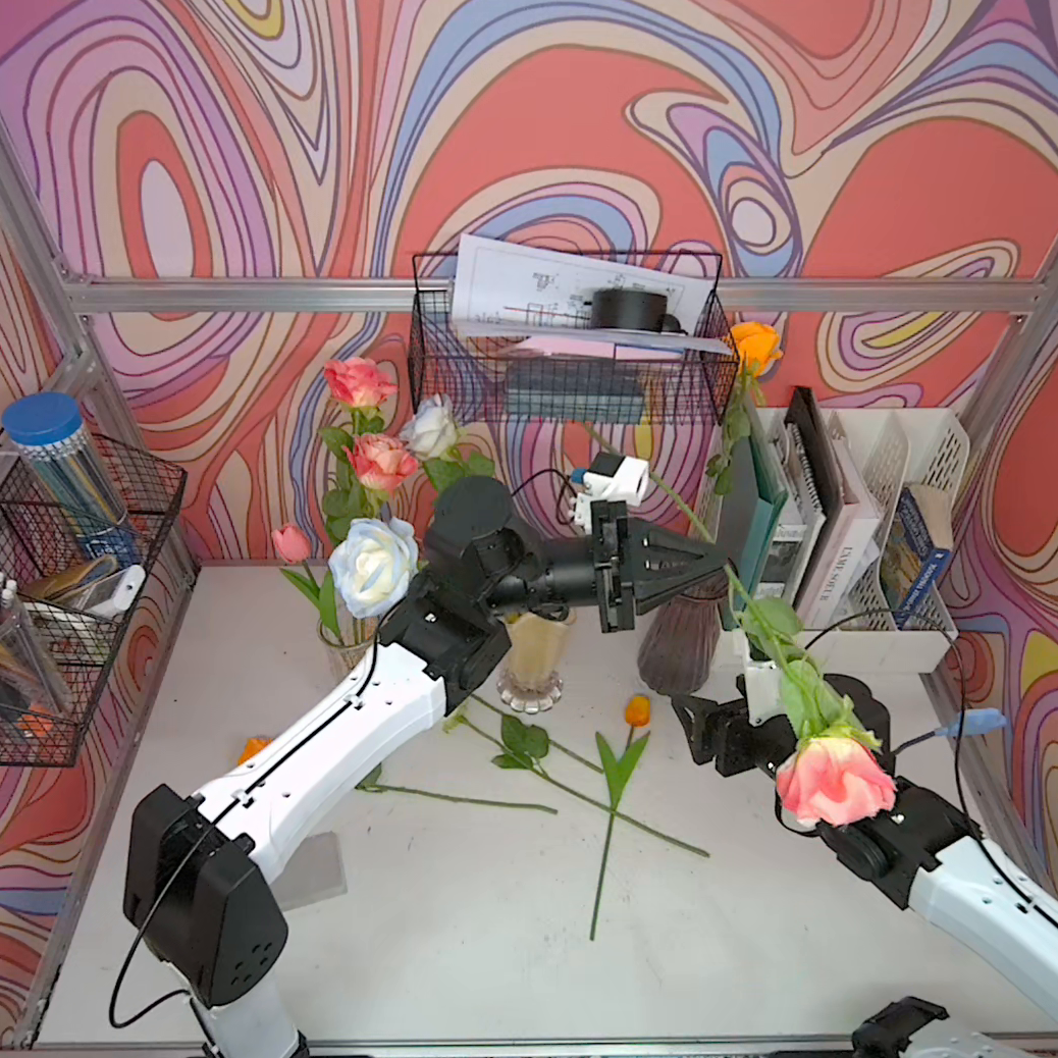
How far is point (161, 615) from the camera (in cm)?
120.2
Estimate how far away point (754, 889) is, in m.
0.891
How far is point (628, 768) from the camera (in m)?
0.984
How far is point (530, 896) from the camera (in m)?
0.888
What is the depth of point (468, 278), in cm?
86.4
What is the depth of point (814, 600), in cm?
99.1
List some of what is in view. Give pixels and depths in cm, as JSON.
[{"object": "orange rose tall stem", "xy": [757, 349], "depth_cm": 87.6}, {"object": "black tape roll", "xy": [641, 311], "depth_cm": 83.7}, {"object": "blue lid pencil jar", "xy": [48, 428], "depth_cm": 71.5}, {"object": "blue treehouse book", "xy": [912, 566], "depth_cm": 102.7}, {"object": "white papers in basket", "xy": [501, 289], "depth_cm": 87.7}]
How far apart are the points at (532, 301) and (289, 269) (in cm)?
29.9
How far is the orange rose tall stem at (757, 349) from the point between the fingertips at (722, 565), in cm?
42.2
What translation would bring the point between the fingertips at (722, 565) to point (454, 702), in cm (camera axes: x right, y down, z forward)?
-20.9, 10.7, -1.3
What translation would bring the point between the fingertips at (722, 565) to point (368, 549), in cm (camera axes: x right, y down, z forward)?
-28.3, -1.6, 3.4
